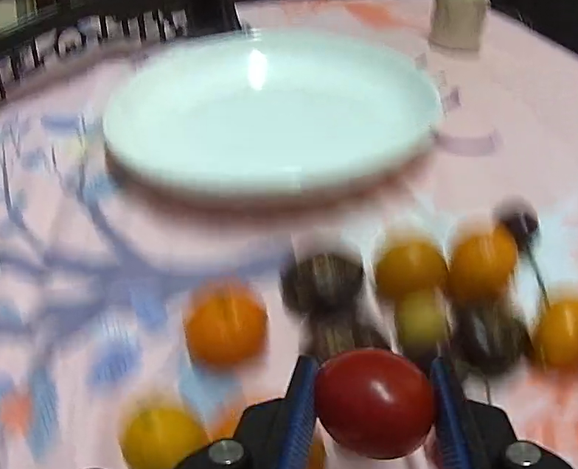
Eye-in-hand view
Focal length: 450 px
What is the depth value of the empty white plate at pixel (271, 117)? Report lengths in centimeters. That's 36.1 cm.
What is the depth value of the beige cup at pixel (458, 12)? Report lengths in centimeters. That's 45.5 cm.
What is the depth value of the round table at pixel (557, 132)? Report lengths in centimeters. That's 35.0 cm.
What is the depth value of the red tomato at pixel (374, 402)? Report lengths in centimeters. That's 9.3 cm.
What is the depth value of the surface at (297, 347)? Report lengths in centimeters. That's 21.0 cm.
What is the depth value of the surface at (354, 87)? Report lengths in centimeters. That's 39.3 cm.
